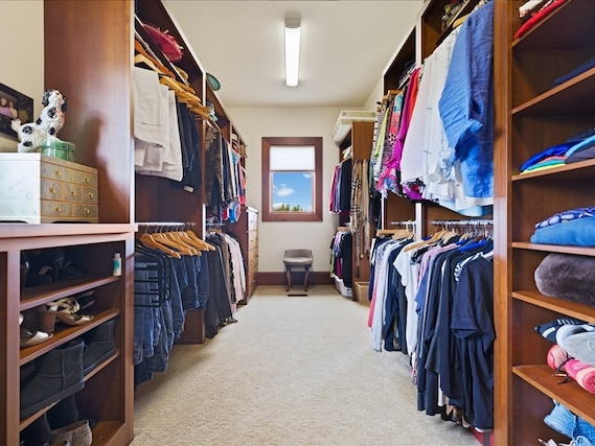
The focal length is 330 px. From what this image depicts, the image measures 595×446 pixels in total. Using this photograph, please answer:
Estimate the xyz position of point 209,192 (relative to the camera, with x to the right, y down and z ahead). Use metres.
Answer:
(-0.76, -0.26, 2.83)

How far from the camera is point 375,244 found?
2838mm

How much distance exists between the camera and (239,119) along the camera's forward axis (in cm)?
540

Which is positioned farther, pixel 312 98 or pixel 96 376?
pixel 312 98

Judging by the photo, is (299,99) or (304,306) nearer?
(304,306)

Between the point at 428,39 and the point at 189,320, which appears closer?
the point at 428,39

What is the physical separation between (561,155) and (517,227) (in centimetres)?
29

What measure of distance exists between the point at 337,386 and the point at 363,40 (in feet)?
11.0

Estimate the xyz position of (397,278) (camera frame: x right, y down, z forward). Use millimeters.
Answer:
(622, 344, 2068)

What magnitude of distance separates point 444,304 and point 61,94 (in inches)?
74.8

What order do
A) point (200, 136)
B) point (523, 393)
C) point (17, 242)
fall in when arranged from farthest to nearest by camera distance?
point (200, 136) > point (523, 393) > point (17, 242)

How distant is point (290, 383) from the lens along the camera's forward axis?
2054 millimetres

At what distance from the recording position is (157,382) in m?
2.05

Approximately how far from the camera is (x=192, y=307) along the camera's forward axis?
2.23m

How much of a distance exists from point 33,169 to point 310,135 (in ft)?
15.1

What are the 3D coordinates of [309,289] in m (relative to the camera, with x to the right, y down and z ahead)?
(0.17, 1.01, 5.00)

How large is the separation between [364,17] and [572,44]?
231 cm

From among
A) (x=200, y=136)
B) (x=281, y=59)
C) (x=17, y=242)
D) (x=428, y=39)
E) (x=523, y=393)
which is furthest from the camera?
(x=281, y=59)

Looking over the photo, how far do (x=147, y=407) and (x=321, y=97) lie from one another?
4.53 meters

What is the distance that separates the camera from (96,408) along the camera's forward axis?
57.1 inches

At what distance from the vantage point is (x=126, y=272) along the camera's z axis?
4.88ft

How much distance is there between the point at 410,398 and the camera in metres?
1.90

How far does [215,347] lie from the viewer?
2641mm
